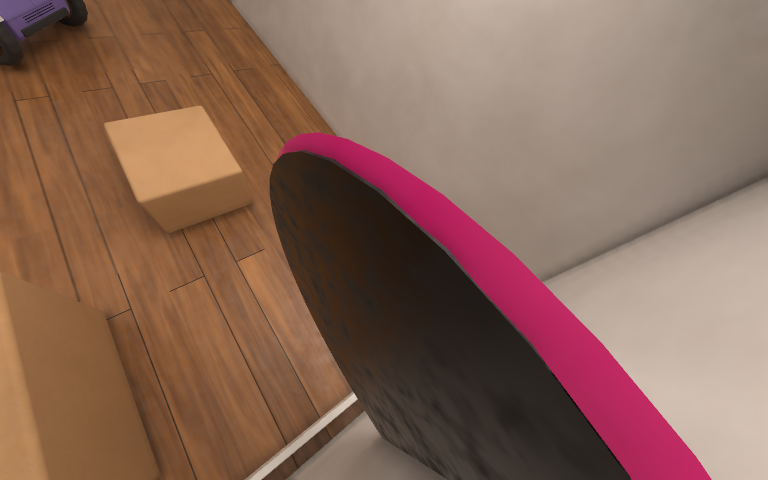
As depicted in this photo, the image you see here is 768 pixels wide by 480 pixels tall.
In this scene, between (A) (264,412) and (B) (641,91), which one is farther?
(A) (264,412)

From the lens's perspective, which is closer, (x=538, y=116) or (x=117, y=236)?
(x=538, y=116)

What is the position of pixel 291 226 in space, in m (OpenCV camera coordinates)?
(-0.145, -0.021, 0.424)

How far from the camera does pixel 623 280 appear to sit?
0.52 metres

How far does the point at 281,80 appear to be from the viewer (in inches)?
73.76

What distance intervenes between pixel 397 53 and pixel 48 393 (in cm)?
143.6

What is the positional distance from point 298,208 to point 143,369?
108.8 cm

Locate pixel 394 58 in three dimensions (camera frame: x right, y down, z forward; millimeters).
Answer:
(42, -732, 1091)

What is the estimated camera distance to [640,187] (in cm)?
65.6

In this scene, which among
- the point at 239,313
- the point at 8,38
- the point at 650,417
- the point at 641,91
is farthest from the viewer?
the point at 8,38

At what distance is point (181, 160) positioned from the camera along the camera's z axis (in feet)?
3.64

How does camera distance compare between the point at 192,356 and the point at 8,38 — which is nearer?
the point at 192,356

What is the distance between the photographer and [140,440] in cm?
83.3

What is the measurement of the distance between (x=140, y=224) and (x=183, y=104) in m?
0.82

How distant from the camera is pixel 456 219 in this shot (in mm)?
141

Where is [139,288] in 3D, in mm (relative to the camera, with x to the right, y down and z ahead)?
(-972, 193, 1076)

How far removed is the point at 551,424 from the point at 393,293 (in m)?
0.12

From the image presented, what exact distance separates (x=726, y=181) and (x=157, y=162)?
1693mm

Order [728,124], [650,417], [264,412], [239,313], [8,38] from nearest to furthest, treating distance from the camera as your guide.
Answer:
1. [650,417]
2. [728,124]
3. [264,412]
4. [239,313]
5. [8,38]

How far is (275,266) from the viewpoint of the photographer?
1.25 metres

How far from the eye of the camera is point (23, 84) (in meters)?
1.39

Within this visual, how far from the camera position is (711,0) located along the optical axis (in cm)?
47.2

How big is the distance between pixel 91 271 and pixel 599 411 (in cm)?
156.5
